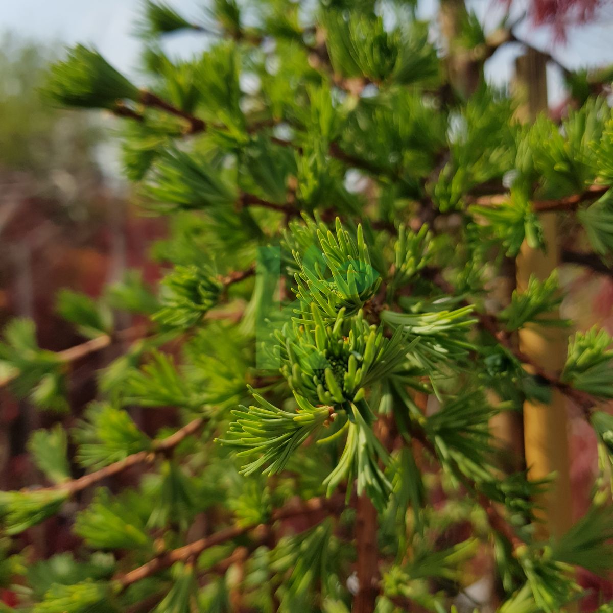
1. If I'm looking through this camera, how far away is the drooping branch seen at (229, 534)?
roughly 11.9 inches
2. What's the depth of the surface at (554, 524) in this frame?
roughly 12.4 inches
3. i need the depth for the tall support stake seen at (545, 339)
roughly 11.9 inches
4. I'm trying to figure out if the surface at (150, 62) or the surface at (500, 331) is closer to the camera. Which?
the surface at (500, 331)
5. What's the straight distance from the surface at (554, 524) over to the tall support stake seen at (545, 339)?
roughly 3.7 inches
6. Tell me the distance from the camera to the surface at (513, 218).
roughly 10.1 inches
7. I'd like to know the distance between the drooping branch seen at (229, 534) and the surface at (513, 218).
roughly 7.6 inches
